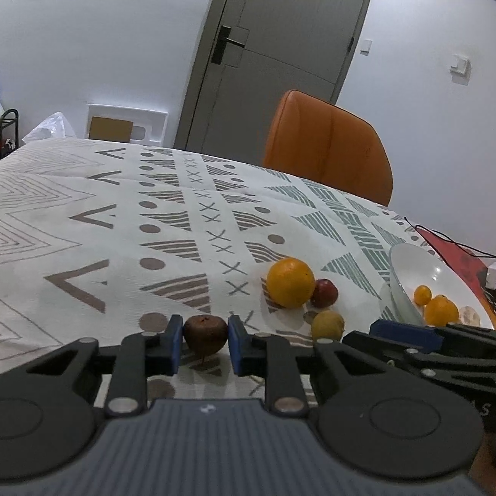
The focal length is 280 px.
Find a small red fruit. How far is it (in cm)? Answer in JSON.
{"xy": [325, 295], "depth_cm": 21.8}
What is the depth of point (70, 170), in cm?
30.6
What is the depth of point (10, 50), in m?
1.018
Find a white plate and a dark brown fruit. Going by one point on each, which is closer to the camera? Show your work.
White plate: at (414, 267), depth ≈ 29.7 cm
Dark brown fruit: at (204, 333), depth ≈ 13.8 cm
Compare the depths: 13.8 < 29.7
Closer: dark brown fruit
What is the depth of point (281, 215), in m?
0.322
